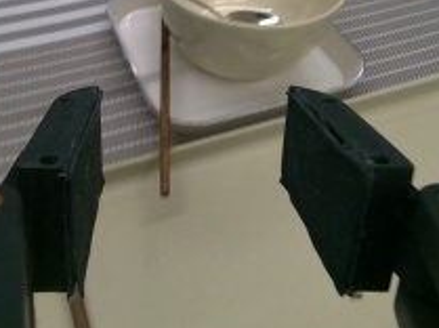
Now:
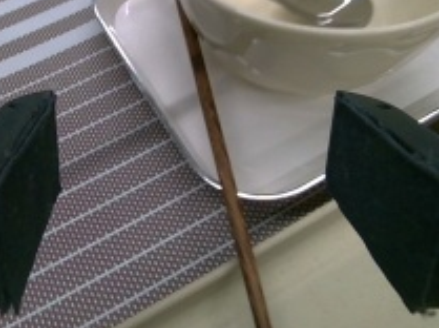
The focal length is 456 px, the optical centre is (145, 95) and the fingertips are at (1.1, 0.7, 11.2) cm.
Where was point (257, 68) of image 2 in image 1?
[206, 55]
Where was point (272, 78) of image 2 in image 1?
[214, 64]
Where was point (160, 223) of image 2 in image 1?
[119, 138]
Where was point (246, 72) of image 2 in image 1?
[198, 59]
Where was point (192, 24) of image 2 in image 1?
[164, 23]
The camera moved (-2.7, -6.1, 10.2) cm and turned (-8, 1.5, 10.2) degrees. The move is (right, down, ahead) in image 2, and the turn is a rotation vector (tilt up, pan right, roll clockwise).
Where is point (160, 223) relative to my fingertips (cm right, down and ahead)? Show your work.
Match in image 1: (119, 138)
Lens distortion: small
Without the rotation = (119, 138) rotated by (8, -1.5, -10.2) degrees = (110, 80)
Parallax in y = 80 - 223 = -143 px
Pixels from centre = 80 - 95 = -15 px
Depth = (focal length * move down - pixels from centre * move ahead) / parallax = (456 * (-6.1) - (-15) * 10.2) / (-143) = (-2781.6 - (-153)) / (-143) = -2628.6 / (-143) = 18.4 cm
Right of the camera = (x - centre x) * depth / focal length = (160 - 145) * 18.4 / 456 = 0.6 cm
Down from the camera = (y - centre y) * depth / focal length = (223 - 95) * 18.4 / 456 = 5.2 cm
Offset = (right, down, depth) - fingertips = (0.6, 5.2, 18.4) - (1.1, 0.7, 11.2) = (-0.5, 4.5, 7.2) cm
If I closed now, would that point be between the fingertips? no
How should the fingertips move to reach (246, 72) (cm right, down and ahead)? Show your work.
Match in image 1: (198, 59)
Lens distortion: small
Without the rotation = (198, 59) rotated by (8, -1.5, -10.2) degrees = (174, -14)
Parallax in y = -14 - 72 = -86 px
Pixels from centre = -14 - 95 = -109 px
Depth = (focal length * move down - pixels from centre * move ahead) / parallax = (456 * (-6.1) - (-109) * 10.2) / (-86) = (-2781.6 - (-1111.8)) / (-86) = -1669.8 / (-86) = 19.4 cm
Right of the camera = (x - centre x) * depth / focal length = (246 - 145) * 19.4 / 456 = 4.3 cm
Down from the camera = (y - centre y) * depth / focal length = (72 - 95) * 19.4 / 456 = -1.0 cm
Offset = (right, down, depth) - fingertips = (4.3, -1.0, 19.4) - (1.1, 0.7, 11.2) = (3.2, -1.7, 8.2) cm
If I closed now, would that point be between the fingertips? no
